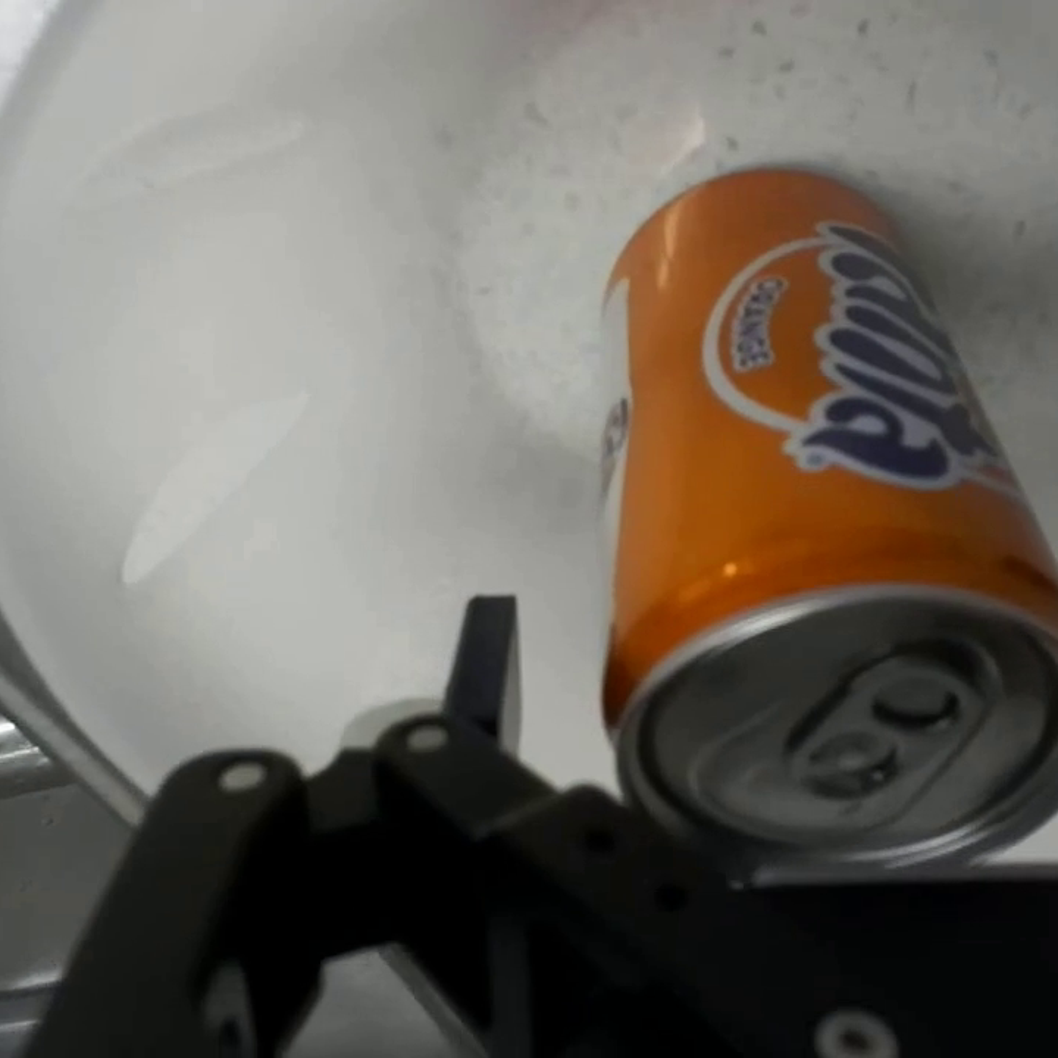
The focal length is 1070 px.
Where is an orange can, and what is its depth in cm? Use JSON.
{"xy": [800, 398], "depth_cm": 13.0}
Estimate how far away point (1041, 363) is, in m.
0.211
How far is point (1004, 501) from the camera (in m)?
0.124
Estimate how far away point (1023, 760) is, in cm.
13.1
